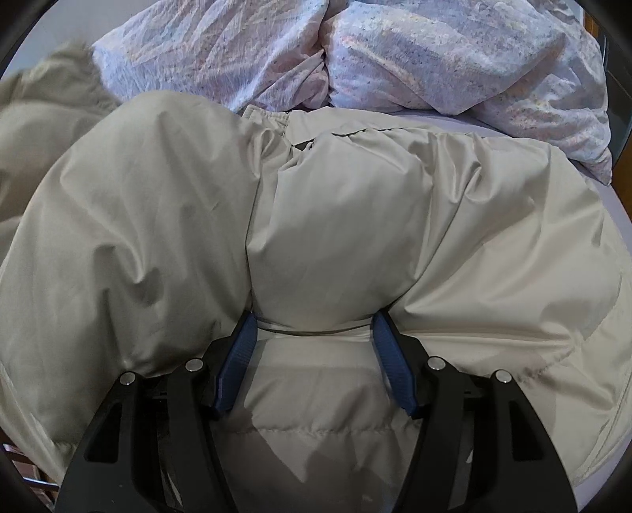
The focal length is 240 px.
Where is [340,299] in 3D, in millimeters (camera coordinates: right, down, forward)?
(11, 20, 109)

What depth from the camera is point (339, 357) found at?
102mm

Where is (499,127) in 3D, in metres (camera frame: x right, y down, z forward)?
(0.267, -0.188, 0.241)

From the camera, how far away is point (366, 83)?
0.236 metres

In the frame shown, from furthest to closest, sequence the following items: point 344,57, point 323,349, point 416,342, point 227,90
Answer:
point 227,90, point 344,57, point 323,349, point 416,342

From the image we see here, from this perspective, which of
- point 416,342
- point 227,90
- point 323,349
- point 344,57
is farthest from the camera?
point 227,90

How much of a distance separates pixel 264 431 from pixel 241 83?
0.356 metres

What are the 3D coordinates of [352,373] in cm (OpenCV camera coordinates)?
(1.5, 4.9, 9.4)

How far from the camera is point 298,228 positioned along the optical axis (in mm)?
99

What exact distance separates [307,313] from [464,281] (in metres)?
0.075

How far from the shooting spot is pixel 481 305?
8.7cm

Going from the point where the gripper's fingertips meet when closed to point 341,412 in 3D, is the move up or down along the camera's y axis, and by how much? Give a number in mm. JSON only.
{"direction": "down", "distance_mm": 23}

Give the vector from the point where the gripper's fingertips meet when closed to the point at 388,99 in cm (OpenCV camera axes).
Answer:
(9.0, -23.5, 12.3)

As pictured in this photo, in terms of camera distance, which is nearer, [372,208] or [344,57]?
[372,208]

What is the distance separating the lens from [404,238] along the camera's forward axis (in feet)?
0.323

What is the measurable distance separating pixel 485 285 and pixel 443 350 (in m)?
0.035

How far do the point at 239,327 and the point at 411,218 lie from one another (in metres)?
0.087

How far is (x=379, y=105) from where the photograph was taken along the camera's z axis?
0.853ft

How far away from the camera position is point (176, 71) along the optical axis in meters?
0.225

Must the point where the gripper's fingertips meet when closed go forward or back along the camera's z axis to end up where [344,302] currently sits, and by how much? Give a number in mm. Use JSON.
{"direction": "back", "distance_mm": 20}

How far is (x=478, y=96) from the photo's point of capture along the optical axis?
0.692 feet

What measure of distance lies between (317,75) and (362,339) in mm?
311

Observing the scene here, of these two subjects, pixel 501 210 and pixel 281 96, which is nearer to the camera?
pixel 501 210

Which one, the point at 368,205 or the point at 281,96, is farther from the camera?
the point at 281,96

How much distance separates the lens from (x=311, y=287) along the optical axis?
10.8 cm

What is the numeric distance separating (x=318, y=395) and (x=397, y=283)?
59 mm

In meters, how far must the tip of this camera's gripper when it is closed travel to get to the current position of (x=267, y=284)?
0.038
